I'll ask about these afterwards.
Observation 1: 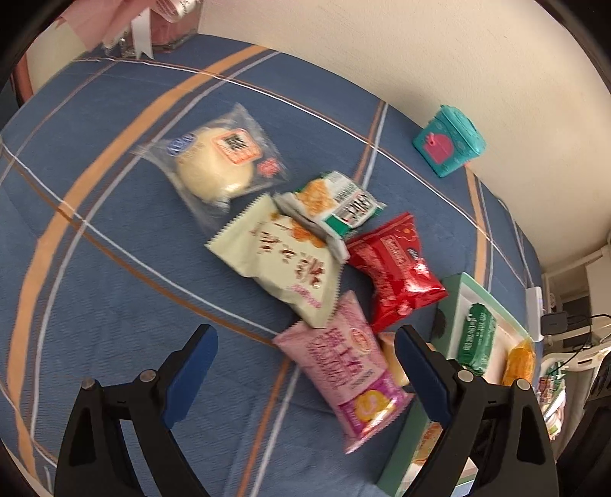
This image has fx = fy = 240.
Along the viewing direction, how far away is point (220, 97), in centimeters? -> 19.5 centimetres
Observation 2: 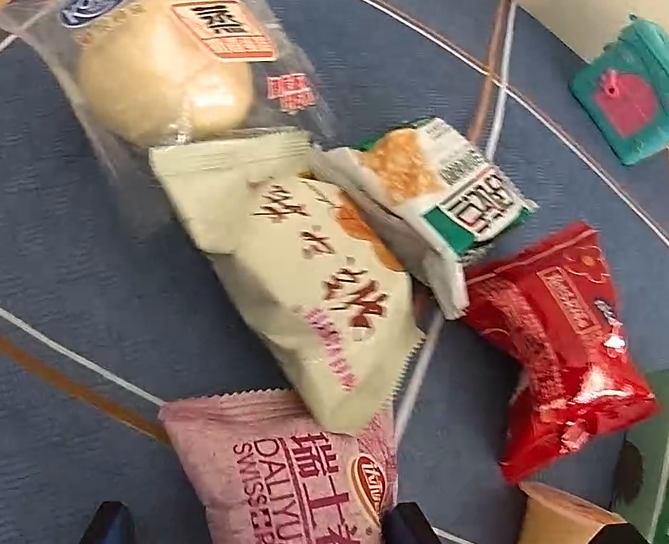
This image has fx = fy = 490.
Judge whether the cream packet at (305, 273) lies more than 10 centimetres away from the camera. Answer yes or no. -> Yes
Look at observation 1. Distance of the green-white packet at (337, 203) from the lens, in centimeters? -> 17.2 centimetres
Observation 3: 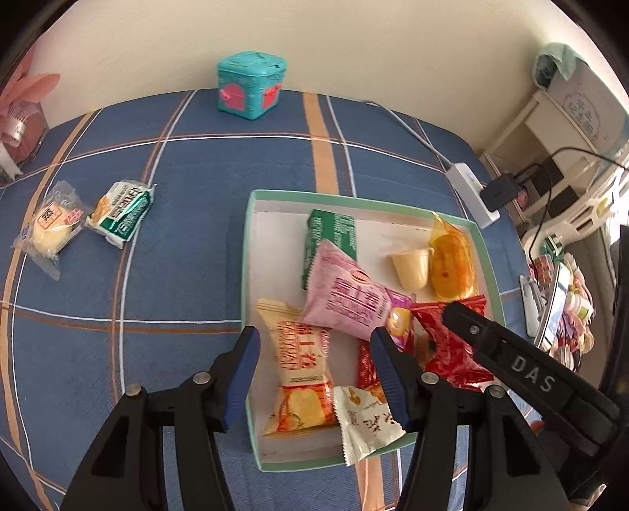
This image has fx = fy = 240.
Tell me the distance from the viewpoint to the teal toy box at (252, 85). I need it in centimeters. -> 22.8 centimetres
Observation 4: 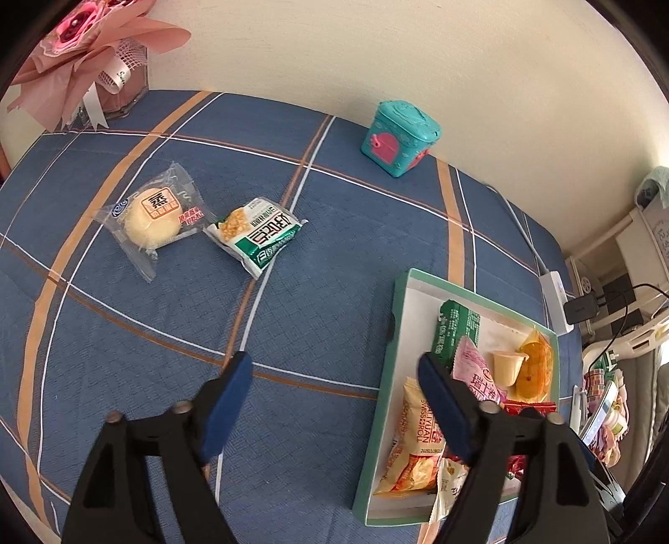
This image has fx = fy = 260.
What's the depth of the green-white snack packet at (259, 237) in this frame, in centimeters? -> 20.0 centimetres
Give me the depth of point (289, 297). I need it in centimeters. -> 21.7 centimetres
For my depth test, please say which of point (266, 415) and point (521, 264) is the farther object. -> Point (521, 264)
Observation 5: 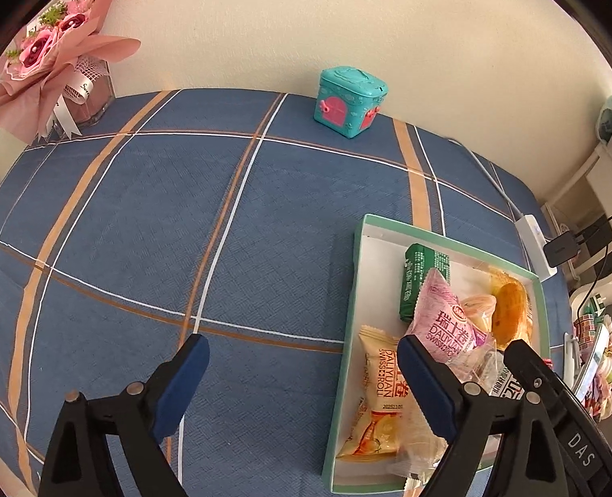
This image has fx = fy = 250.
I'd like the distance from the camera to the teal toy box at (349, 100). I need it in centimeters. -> 27.1 centimetres
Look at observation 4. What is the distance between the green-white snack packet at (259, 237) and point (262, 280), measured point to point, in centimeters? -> 3.8 centimetres
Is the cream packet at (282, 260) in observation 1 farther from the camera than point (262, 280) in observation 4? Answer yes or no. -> No
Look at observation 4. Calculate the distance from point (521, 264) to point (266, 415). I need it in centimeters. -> 42.5 centimetres
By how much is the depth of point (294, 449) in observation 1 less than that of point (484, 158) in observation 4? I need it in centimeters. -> 22.9 centimetres
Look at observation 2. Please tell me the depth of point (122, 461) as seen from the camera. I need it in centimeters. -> 11.1 centimetres
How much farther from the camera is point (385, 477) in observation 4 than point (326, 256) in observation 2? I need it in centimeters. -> 2.8 centimetres
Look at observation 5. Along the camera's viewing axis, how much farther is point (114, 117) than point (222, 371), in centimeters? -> 13.5 centimetres
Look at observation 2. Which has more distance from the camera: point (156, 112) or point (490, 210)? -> Point (490, 210)
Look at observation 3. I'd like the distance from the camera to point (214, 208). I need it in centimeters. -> 21.6 centimetres
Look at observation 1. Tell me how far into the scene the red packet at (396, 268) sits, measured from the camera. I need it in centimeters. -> 15.4 centimetres
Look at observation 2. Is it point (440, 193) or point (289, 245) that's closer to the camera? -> Point (289, 245)
